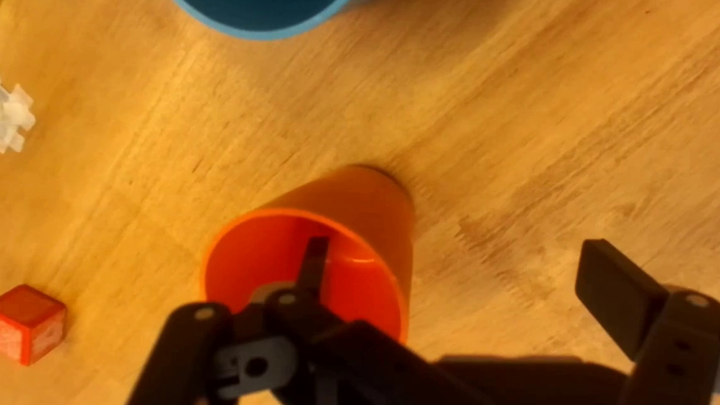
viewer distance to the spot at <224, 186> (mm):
255
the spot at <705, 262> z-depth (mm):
202
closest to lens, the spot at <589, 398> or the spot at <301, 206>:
spot at <589, 398>
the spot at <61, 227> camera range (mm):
301
